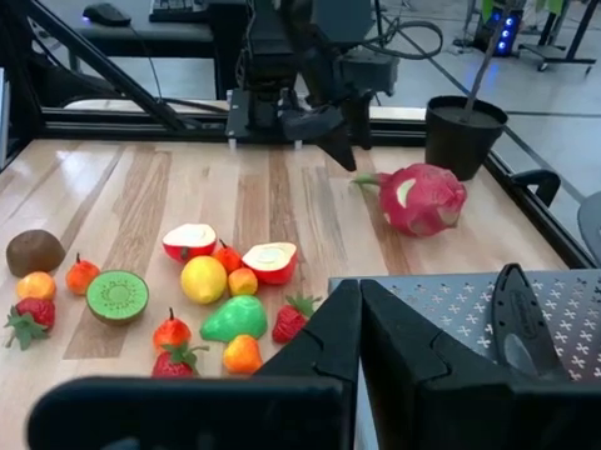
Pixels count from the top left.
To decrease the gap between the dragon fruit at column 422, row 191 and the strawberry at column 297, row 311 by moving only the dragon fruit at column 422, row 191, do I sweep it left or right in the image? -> left
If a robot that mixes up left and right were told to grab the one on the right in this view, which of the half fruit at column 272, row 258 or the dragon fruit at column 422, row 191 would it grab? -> the half fruit
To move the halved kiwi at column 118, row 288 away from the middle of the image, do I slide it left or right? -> left
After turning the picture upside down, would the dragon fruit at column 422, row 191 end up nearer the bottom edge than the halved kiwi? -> yes
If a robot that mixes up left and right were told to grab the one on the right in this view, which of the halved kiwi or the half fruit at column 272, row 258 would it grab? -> the halved kiwi
